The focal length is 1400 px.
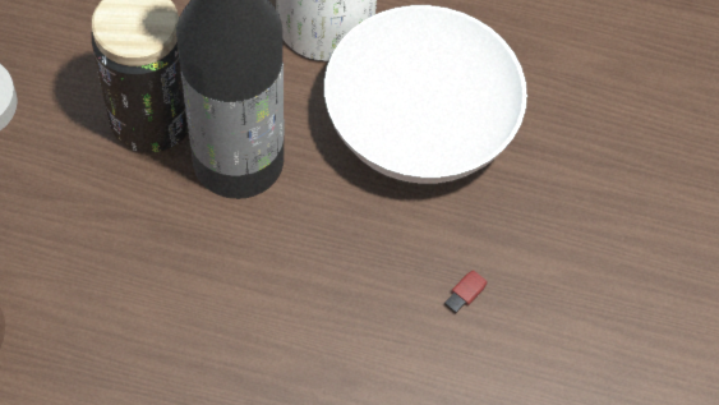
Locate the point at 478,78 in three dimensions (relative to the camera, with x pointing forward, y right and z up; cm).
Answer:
(118.7, 10.1, 10.5)

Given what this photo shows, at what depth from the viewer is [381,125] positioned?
1179 millimetres

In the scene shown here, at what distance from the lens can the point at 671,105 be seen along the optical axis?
1206 millimetres

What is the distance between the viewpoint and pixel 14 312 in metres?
1.091

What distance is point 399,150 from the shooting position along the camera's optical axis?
46.02 inches

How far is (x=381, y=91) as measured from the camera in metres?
1.193

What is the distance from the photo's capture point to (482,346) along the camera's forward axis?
1.094 meters

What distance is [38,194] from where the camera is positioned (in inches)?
44.88

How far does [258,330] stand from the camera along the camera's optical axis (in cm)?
109.3

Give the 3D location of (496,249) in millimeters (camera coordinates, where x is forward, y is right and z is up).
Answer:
(1134, 111, -38)

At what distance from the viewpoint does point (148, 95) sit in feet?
3.540
